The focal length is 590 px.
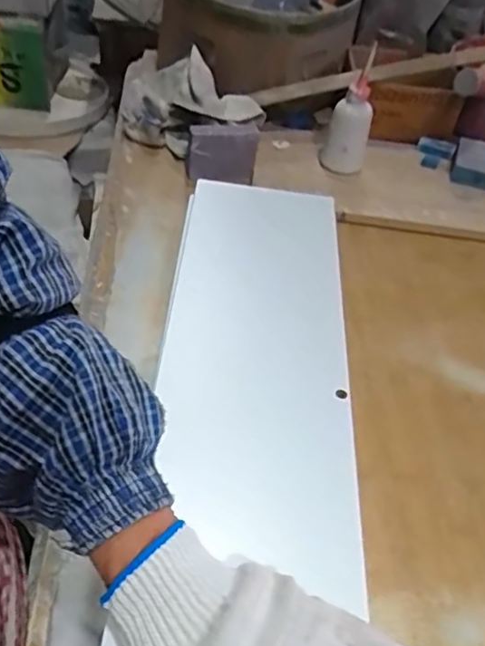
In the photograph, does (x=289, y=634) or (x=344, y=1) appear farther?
(x=344, y=1)

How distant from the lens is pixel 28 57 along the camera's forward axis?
1.414 meters

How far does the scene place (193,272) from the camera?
0.666 m

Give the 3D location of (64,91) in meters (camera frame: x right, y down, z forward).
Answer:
(-0.470, -0.600, 1.632)

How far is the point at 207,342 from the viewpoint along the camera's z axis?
65.7 centimetres

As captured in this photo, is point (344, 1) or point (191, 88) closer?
point (191, 88)

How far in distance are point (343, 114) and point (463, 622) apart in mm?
708

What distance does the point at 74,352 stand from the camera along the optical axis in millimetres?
284

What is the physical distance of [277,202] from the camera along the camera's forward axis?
629 mm

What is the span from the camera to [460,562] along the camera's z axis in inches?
19.49

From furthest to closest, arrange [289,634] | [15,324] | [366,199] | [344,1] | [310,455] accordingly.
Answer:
[344,1]
[366,199]
[310,455]
[15,324]
[289,634]

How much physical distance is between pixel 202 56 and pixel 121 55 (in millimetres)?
795

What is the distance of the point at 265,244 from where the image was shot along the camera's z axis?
636 millimetres

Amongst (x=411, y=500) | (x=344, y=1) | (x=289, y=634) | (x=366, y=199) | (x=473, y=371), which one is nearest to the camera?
(x=289, y=634)

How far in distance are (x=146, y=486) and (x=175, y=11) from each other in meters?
0.954

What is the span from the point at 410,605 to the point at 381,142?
78.7cm

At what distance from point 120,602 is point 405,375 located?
0.472 meters

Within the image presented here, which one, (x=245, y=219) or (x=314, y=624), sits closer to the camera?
(x=314, y=624)

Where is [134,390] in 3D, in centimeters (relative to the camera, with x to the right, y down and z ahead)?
(-5.6, 3.6, 30.3)

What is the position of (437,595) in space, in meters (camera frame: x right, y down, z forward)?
(0.161, 0.226, 0.470)

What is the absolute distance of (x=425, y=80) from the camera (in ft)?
3.161

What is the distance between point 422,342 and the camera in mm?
707

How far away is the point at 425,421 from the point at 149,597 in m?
0.416
